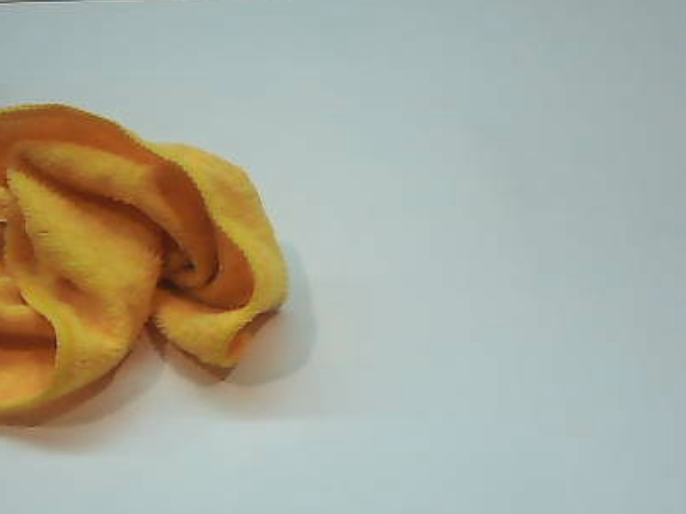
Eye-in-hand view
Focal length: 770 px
Operator: The rag at (36, 262) and the point at (269, 21): how much farther off is the second one? Give it in millimetres.
Robot: 269
Operator: Tell me the distance from the viewpoint to the point at (477, 111). Give it in millimetres.
Robot: 437
Operator: Find the real distance, not the image one, between the point at (269, 21) and the rag at (36, 262). Give it in millimetres.
Robot: 323
Operator: For this photo, is the point at (416, 371) or the point at (297, 26) closer to the camera?
Robot: point at (416, 371)
